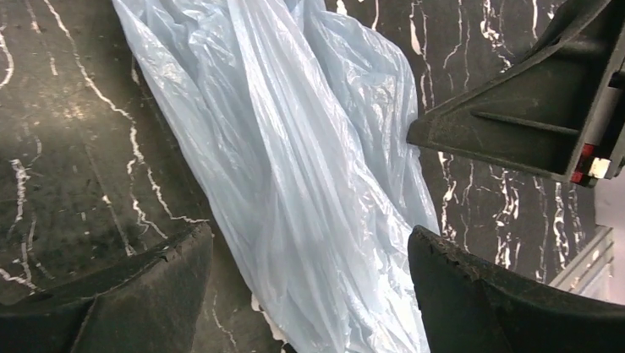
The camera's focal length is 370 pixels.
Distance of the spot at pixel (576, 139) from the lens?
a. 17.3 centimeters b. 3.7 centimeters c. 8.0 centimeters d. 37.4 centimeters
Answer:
a.
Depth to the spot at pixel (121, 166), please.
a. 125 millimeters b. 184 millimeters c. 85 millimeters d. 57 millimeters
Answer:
b.
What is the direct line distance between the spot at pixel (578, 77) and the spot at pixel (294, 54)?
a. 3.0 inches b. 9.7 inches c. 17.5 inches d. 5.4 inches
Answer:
d.
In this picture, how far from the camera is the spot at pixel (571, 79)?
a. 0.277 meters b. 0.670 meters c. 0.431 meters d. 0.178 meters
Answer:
d.
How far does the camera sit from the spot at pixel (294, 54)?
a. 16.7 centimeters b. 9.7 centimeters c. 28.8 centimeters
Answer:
a.
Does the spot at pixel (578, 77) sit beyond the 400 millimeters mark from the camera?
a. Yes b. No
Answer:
b.
